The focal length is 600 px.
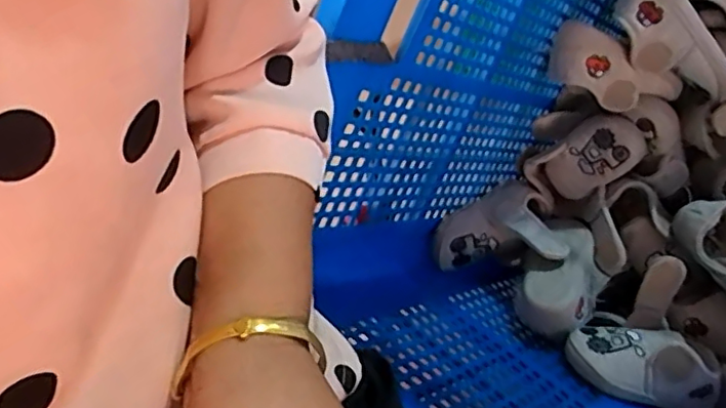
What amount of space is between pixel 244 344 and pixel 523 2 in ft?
1.42

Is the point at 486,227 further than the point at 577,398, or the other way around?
the point at 486,227

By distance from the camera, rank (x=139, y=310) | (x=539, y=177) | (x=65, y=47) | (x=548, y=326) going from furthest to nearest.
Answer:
(x=539, y=177) → (x=548, y=326) → (x=139, y=310) → (x=65, y=47)

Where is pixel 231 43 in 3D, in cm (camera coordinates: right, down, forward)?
(-5.5, -6.9, 26.4)

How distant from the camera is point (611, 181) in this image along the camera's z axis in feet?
2.01

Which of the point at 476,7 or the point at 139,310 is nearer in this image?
the point at 139,310

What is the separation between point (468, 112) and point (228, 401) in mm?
423

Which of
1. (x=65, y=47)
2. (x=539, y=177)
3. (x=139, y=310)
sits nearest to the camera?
(x=65, y=47)

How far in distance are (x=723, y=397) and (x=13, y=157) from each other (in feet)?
2.01

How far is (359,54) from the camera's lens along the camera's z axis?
0.43 meters

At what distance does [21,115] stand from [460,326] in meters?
0.47

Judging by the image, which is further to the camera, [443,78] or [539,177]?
[539,177]

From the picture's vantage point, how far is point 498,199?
651mm

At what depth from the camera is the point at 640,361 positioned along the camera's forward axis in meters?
0.53

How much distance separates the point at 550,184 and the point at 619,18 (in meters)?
0.20

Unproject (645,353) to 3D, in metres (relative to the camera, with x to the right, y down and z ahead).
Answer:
(0.259, 0.137, 0.533)

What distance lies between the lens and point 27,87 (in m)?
0.15

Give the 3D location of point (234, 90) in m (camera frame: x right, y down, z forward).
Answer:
(-0.056, -0.051, 0.276)

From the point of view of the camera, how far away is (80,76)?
0.16 meters

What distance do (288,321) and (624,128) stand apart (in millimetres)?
490

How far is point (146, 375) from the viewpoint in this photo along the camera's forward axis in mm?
229

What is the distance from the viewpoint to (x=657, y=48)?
0.54 metres

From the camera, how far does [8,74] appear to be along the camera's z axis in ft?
0.49
